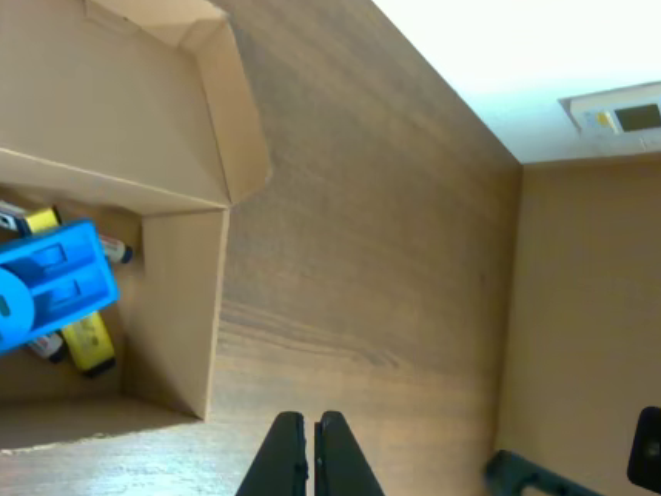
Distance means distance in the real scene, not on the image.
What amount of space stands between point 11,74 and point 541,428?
0.91m

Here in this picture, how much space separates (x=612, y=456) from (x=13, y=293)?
0.88 meters

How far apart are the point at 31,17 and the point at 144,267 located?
170mm

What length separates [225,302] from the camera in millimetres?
431

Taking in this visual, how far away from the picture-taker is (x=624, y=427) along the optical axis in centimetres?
80.2

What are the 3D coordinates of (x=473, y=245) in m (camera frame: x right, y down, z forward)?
(0.232, -0.004, 0.820)

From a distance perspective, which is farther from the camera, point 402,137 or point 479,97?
point 479,97

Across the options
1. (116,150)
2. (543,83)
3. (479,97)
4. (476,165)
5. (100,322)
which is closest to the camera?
(116,150)

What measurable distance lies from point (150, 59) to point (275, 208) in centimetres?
19.0

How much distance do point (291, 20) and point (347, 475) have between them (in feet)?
1.63

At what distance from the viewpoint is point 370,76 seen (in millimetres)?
596

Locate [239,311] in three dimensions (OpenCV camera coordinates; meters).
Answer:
(-0.081, 0.057, 0.443)

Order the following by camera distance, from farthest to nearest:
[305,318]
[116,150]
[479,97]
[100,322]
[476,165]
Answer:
[476,165], [479,97], [305,318], [100,322], [116,150]

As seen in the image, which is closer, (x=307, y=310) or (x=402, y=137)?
(x=307, y=310)

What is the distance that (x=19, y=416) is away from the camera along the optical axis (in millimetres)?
268

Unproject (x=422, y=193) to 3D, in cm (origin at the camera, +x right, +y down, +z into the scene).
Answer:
(12.6, -7.5, 69.5)

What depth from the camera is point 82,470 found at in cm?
33.4

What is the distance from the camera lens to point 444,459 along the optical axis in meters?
0.75

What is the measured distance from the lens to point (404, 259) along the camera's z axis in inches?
25.83

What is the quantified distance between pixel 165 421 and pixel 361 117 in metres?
0.41

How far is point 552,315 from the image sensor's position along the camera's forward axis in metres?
0.91

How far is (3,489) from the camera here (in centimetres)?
29.7

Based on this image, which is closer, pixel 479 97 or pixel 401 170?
pixel 401 170
